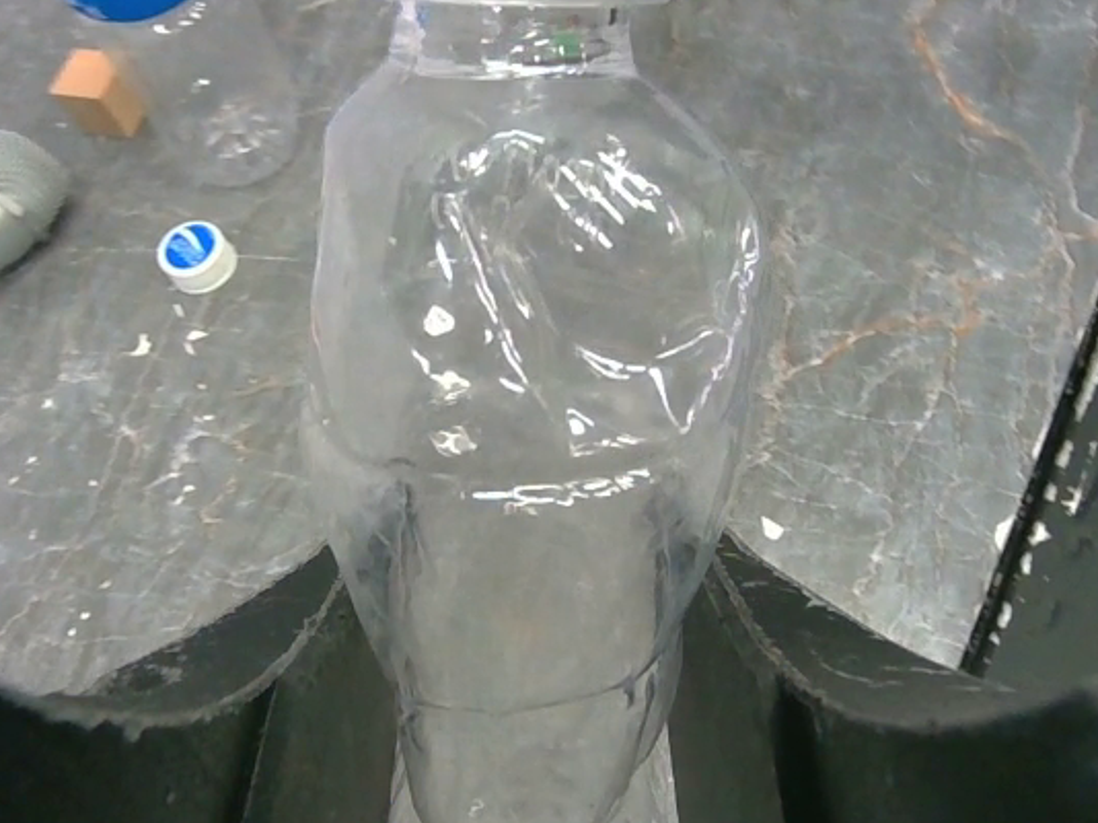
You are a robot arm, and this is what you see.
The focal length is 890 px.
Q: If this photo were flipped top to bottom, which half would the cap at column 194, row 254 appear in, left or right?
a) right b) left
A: b
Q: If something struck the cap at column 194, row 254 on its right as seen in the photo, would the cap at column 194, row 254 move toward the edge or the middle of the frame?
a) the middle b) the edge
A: b
